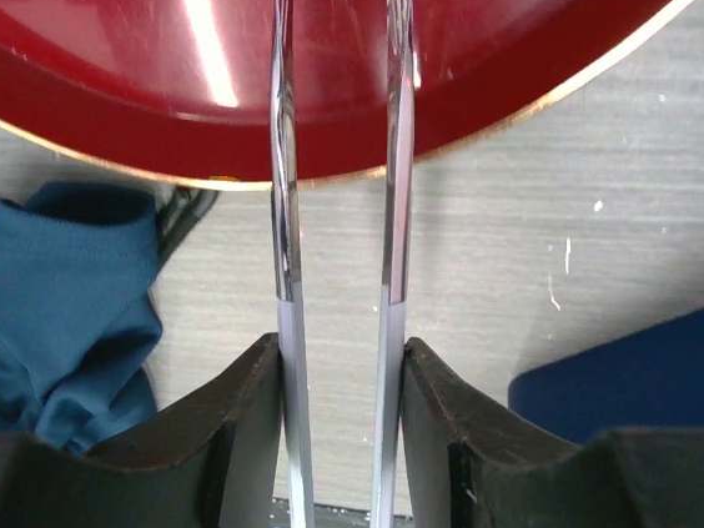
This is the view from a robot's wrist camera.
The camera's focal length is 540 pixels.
<question>Using depth, how far is pixel [139, 234] from pixel [489, 328], in centimetres?</question>
<answer>15.5</answer>
<question>How far away from the viewer does pixel [489, 328] sit, in centimetres?</question>
<answer>24.5</answer>
<question>Not the pixel distance, the real one: how far is pixel [272, 70] from pixel [508, 50], in centimetres?</question>
<answer>6.9</answer>
<question>Quick check: how far is pixel [167, 254] from pixel [11, 88], in centimetres?</question>
<answer>8.5</answer>
<question>farther from camera: pixel [139, 234] or pixel [508, 50]?</question>
<answer>pixel [139, 234]</answer>
<question>Which of pixel [11, 88] and pixel [167, 254] is at the front, depth-wise?</question>
<answer>pixel [11, 88]</answer>
